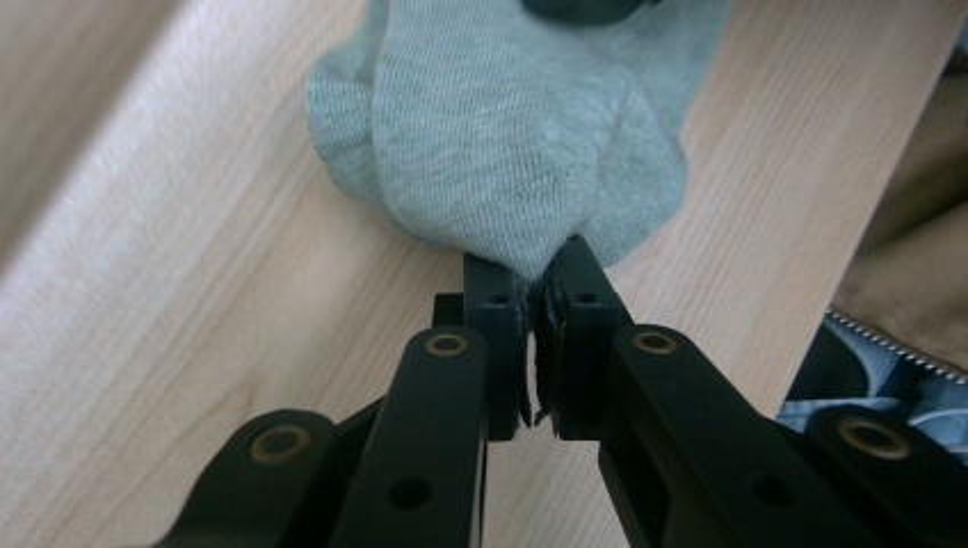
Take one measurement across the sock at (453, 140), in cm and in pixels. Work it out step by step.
Actual span ≈ 6.7 cm
Opposite edges: (313, 140), (679, 140)
Apparent span = 679 - 313 = 366 px
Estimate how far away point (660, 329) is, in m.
0.07
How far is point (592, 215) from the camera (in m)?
0.09
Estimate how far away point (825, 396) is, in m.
0.20
